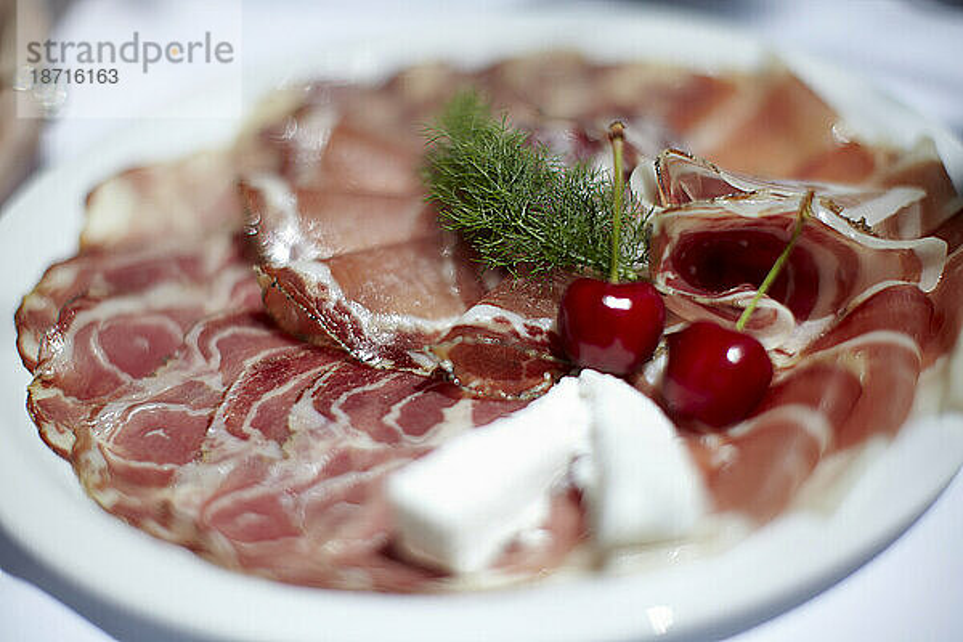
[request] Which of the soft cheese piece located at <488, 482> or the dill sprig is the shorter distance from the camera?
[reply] soft cheese piece
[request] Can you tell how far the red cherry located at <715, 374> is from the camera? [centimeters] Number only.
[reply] 32.6
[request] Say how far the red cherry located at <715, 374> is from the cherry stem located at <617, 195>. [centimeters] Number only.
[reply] 4.8
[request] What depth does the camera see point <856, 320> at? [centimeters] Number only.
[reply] 34.1
